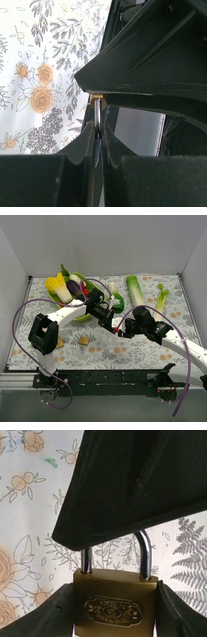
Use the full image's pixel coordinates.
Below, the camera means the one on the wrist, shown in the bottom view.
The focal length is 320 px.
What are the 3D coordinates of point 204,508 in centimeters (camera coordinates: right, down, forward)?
(3.4, -0.8, 10.6)

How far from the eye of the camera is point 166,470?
4.13 inches

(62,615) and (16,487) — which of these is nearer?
(62,615)

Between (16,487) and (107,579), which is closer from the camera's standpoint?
(107,579)

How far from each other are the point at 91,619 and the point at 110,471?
0.07 metres

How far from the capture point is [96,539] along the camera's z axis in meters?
0.12

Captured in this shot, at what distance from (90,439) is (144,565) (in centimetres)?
5.5

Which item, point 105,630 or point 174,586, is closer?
point 105,630

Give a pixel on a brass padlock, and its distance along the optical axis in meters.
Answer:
(115, 609), 0.133 meters

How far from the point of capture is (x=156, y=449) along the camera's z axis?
4.00 inches

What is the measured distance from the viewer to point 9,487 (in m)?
0.27

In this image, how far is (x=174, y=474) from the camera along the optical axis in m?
0.10

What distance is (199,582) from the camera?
1.087ft

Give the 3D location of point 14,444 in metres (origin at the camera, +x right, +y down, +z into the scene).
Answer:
(-0.075, -0.075, 0.276)

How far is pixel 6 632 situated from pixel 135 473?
0.07m

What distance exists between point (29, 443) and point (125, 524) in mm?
192

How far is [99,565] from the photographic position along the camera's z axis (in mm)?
297

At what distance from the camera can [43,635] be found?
0.281 feet
